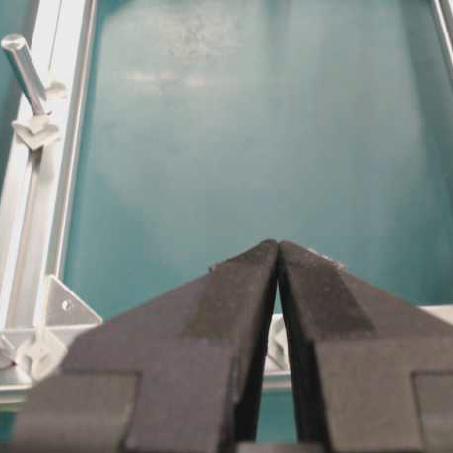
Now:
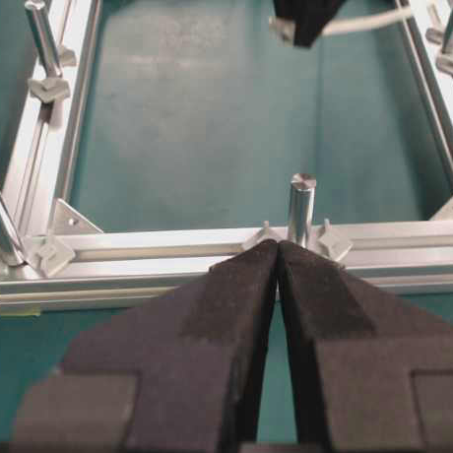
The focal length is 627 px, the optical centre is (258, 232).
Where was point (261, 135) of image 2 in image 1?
[279, 176]
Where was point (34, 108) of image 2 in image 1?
[21, 157]
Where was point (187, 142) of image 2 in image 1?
[195, 186]
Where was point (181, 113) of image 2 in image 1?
[189, 148]
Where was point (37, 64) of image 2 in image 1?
[22, 101]
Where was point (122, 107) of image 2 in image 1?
[122, 141]
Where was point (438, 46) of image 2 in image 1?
out of view
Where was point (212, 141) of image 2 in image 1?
[223, 184]
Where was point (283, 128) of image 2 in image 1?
[303, 166]
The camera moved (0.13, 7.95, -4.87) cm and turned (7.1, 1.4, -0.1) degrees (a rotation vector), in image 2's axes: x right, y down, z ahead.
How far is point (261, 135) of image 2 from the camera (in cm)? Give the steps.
In image 1: (279, 176)
Lens distortion: small
Without the rotation = (279, 176) rotated by (-7.1, -1.4, 0.1) degrees = (264, 254)
Parallax in y = 254 − 135 = 119 px
Pixels from centre = 254 − 232 = 22 px
Depth = (focal length × move down − pixels from centre × move ahead) / parallax = (627 × 7.95 − 22 × (-4.87)) / 119 = (4984.65 − (-107.14)) / 119 = 5091.79 / 119 = 42.8 cm
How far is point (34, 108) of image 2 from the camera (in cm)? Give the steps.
In image 1: (21, 157)
Lens distortion: small
Without the rotation = (21, 157) rotated by (-7.1, -1.4, 0.1) degrees = (5, 234)
Parallax in y = 234 − 108 = 126 px
Pixels from centre = 234 − 232 = 2 px
Depth = (focal length × move down − pixels from centre × move ahead) / parallax = (627 × 7.95 − 2 × (-4.87)) / 126 = (4984.65 − (-9.74)) / 126 = 4994.39 / 126 = 39.6 cm
